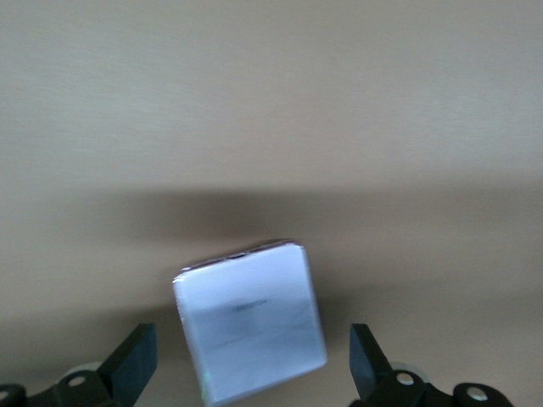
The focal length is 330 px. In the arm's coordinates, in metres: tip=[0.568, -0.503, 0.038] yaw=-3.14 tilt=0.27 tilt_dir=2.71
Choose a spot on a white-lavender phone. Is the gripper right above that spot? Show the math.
White-lavender phone: at (252, 320)
Spot straight below the gripper: (253, 331)
Offset right in the image ≈ -0.001 m
Offset up in the image ≈ 0.006 m
Image right, in the arm's axes = (cos(yaw), sin(yaw)) = (cos(-3.14), sin(-3.14)) = (-1.000, -0.002)
Image up, in the arm's axes = (-sin(yaw), cos(yaw)) = (0.002, -1.000)
Move = offset right × image right + offset up × image up = -0.001 × (-1.000, -0.002) + 0.006 × (0.002, -1.000) = (0.001, -0.006) m
Goal = tip + move = (0.568, -0.503) + (0.001, -0.006) = (0.569, -0.509) m
Distance to move = √(0.001² + (-0.006)²) = 0.006 m
Lined up (within 0.02 m)? 0.006 < 0.02, so yes
